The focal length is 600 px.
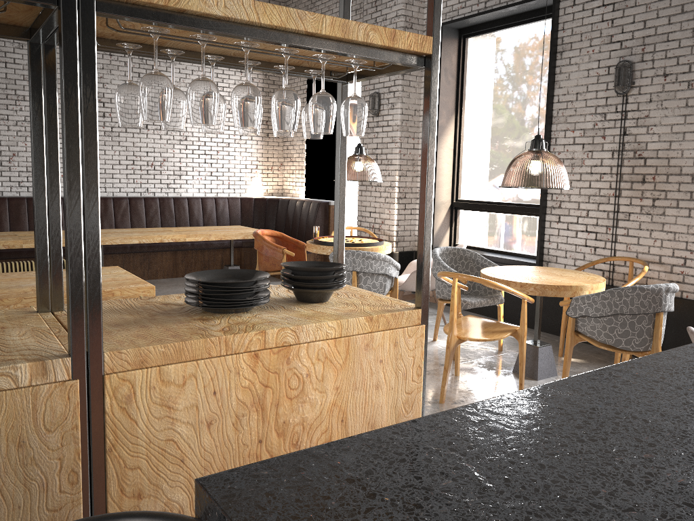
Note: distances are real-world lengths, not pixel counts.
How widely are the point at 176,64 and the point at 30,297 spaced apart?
258 inches

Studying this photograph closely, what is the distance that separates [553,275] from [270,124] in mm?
6781

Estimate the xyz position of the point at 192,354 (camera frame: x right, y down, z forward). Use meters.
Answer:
(-0.45, 0.31, 1.77)

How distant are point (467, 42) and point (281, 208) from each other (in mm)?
3895

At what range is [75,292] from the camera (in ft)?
5.13

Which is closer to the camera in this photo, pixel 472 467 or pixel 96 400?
pixel 472 467

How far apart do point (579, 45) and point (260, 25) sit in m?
4.76

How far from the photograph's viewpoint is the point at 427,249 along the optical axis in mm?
2250

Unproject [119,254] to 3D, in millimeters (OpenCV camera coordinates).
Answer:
(-3105, 89, 8205)

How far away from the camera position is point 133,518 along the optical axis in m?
0.88

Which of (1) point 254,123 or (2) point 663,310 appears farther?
(2) point 663,310

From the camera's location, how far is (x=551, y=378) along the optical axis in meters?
4.71

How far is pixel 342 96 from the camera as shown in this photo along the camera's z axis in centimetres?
264

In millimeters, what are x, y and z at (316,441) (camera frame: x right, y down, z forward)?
(-105, 659, 2052)

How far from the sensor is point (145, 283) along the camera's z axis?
13.6 feet

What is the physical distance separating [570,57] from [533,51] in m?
0.76

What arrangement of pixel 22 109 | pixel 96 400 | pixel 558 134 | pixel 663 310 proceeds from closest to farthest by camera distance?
pixel 96 400 → pixel 663 310 → pixel 558 134 → pixel 22 109

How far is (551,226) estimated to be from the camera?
6.04 meters

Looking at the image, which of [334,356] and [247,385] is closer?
[247,385]

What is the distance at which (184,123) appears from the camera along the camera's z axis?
2120mm

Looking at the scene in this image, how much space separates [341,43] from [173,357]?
113 cm

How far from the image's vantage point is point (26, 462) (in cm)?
154

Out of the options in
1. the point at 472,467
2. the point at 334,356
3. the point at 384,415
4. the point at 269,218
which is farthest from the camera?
the point at 269,218
